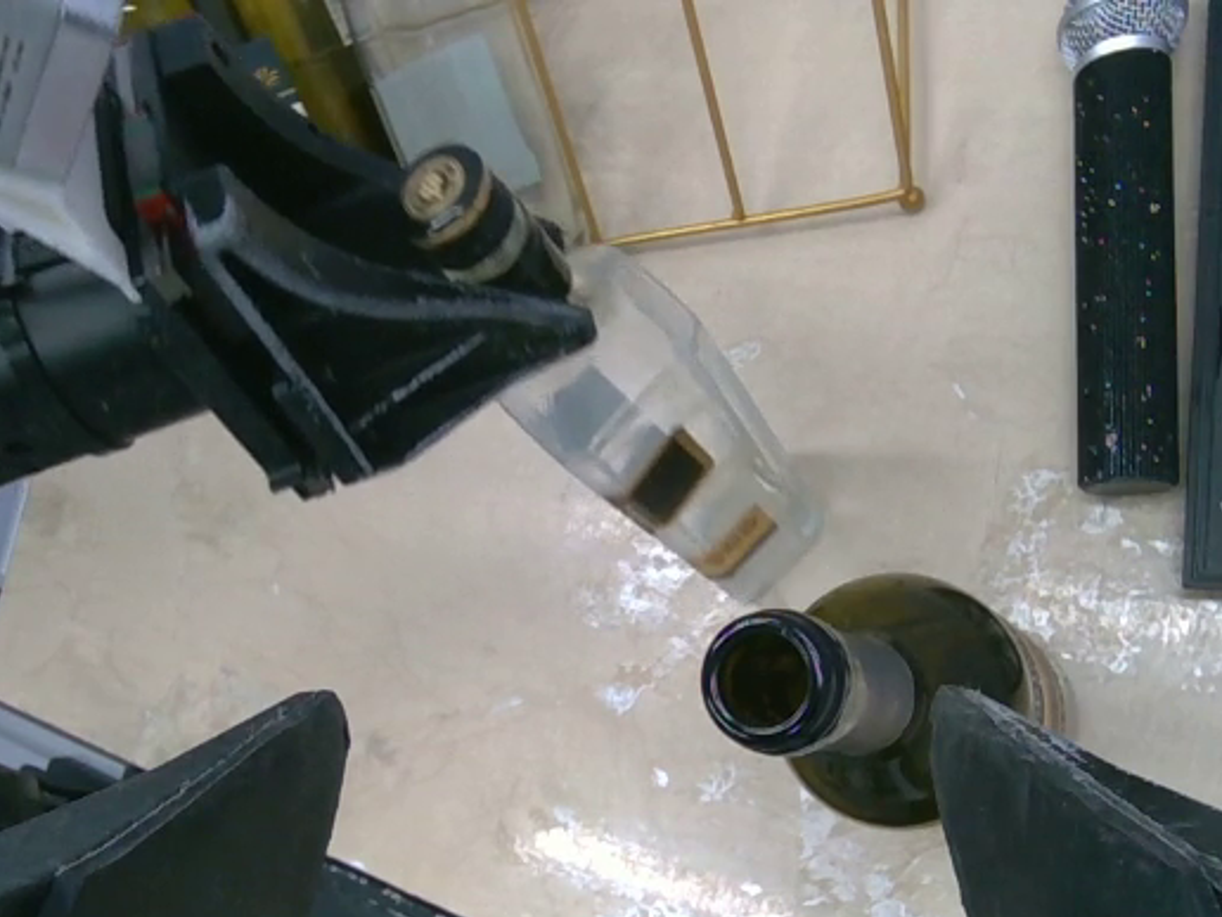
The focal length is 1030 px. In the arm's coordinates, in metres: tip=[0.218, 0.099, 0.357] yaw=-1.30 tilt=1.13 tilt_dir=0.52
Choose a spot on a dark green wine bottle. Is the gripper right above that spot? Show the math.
Dark green wine bottle: at (825, 676)
Where the gripper would land: (891, 806)
Error right in the image ≈ 0.013 m (as if seen from straight overhead; perspective puts the point's pixel left of the landing spot)
Error up in the image ≈ 0.020 m
Image right, in the arm's axes = (cos(yaw), sin(yaw)) = (cos(-1.30), sin(-1.30)) = (0.267, -0.964)
Image up, in the arm's axes = (-sin(yaw), cos(yaw)) = (0.964, 0.267)
Move = error right · image right + error up · image up = 0.013 · (0.267, -0.964) + 0.020 · (0.964, 0.267) = (0.023, -0.007) m
Target = tip + move = (0.218, 0.099) + (0.023, -0.007) = (0.241, 0.092) m
Distance to move = √(0.023² + (-0.007)²) = 0.024 m
Lined up (within 0.02 m)? 0.024 ≥ 0.02, so no
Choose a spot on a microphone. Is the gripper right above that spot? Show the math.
Microphone: at (1111, 273)
Where the gripper would land: (891, 806)
Error right in the image ≈ 0.072 m
Error up in the image ≈ 0.221 m
Image right, in the arm's axes = (cos(yaw), sin(yaw)) = (cos(-1.30), sin(-1.30)) = (0.267, -0.964)
Image up, in the arm's axes = (-sin(yaw), cos(yaw)) = (0.964, 0.267)
Move = error right · image right + error up · image up = 0.072 · (0.267, -0.964) + 0.221 · (0.964, 0.267) = (0.232, -0.010) m
Target = tip + move = (0.218, 0.099) + (0.232, -0.010) = (0.450, 0.089) m
Distance to move = √(0.232² + (-0.010)²) = 0.232 m
Lined up (within 0.02 m)? 0.232 ≥ 0.02, so no
